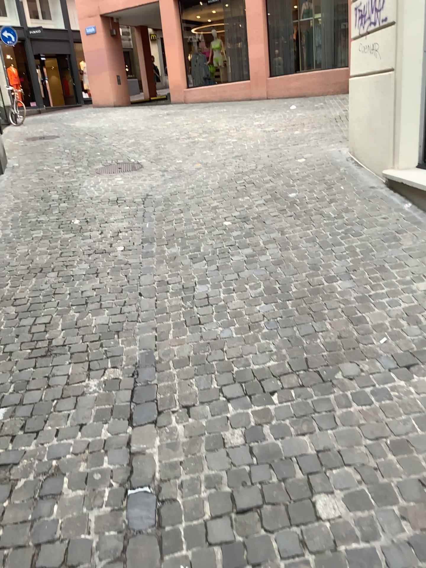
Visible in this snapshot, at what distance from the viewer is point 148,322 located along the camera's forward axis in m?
3.02

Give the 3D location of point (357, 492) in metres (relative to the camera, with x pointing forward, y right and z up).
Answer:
(1.71, 0.52, -0.78)

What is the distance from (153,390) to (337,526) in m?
1.11

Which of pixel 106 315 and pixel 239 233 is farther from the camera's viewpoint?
pixel 239 233

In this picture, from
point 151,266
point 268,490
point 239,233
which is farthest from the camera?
point 239,233

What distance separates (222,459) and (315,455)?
374 millimetres

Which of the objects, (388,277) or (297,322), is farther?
(388,277)

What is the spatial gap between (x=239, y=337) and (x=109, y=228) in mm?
2520

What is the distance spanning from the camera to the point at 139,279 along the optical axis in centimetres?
359

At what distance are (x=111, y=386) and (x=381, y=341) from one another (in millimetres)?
1442

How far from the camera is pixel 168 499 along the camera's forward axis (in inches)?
70.3

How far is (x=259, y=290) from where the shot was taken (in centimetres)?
317

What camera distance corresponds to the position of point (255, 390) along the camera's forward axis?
228 cm

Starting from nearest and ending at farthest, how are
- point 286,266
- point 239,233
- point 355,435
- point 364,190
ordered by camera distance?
point 355,435 → point 286,266 → point 239,233 → point 364,190

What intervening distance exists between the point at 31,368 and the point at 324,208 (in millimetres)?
2904

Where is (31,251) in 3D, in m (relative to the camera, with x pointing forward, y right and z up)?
(4.37, -1.68, 0.25)

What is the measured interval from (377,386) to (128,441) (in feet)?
3.81

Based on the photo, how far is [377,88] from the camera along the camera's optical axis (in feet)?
15.0

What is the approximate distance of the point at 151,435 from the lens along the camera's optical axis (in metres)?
2.10

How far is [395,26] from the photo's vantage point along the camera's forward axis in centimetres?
419

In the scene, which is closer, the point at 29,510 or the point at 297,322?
the point at 29,510

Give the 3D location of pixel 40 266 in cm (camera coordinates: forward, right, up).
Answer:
(402, -147, 10)

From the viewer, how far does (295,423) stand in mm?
2051
